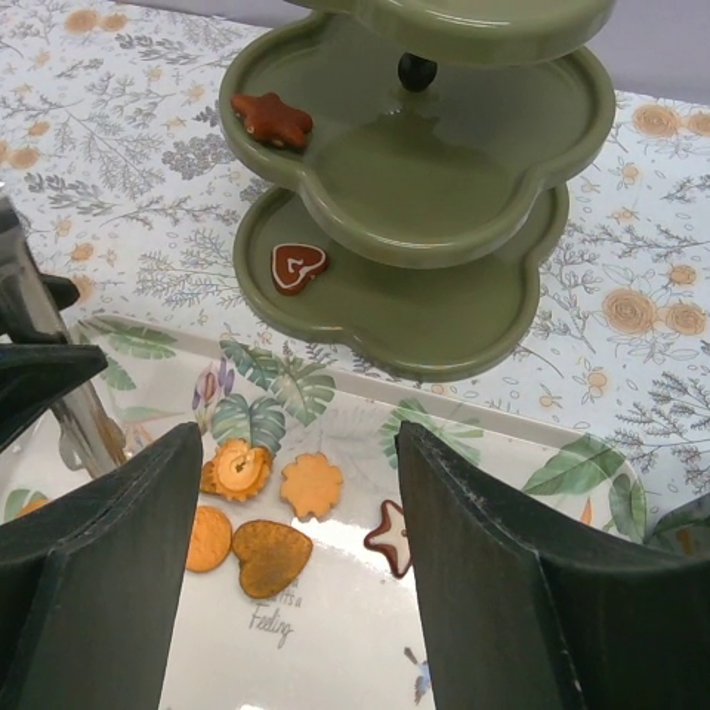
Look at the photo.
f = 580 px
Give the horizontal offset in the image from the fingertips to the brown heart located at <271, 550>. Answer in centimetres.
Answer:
2.0 centimetres to the left.
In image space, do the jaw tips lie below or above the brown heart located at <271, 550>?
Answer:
Above.
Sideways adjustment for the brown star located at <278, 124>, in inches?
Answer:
0.6 inches to the left.
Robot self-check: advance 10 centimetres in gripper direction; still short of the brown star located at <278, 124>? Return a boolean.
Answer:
True
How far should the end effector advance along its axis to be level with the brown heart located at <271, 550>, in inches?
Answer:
Approximately 2.7 inches.
